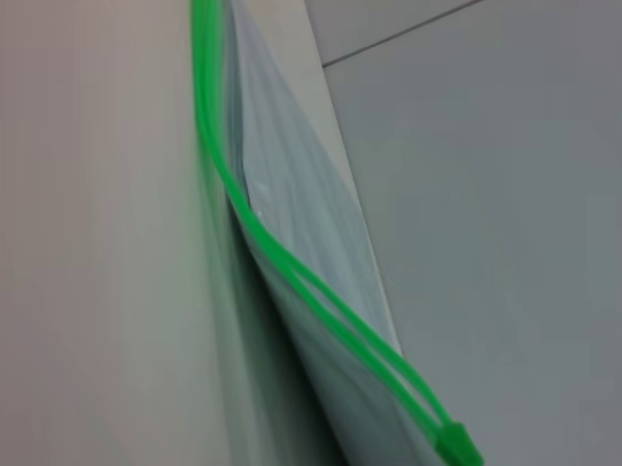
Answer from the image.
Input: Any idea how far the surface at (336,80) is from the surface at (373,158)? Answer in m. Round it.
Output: ~0.08 metres
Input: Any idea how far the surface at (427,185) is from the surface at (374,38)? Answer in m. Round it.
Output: ~0.13 metres
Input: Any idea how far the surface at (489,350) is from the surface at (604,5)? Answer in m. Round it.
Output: ~0.25 metres
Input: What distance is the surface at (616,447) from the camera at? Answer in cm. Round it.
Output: ~42 centimetres
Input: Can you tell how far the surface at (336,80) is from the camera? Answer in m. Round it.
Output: ~0.57 metres
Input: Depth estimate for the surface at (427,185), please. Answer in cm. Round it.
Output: ~52 centimetres
